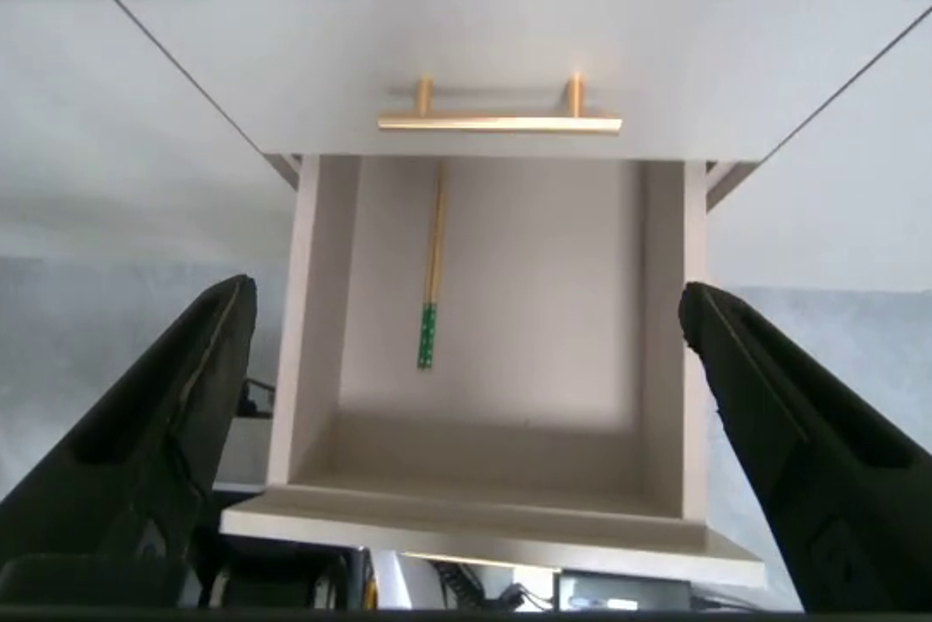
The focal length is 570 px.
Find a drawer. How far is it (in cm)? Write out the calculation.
Position in the image: (715, 71)
Endpoints: (197, 80), (848, 80)
Apparent size = 848 - 197 = 651 px
Physical size ≈ 34.2 cm
Depth = focal length * physical size / apparent size = 570 * 34.2 / 651 = 29.9 cm
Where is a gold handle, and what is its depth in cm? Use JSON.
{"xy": [577, 121], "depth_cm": 32.3}
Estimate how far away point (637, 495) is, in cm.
55.0
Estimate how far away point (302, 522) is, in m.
0.420
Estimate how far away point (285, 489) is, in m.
0.465
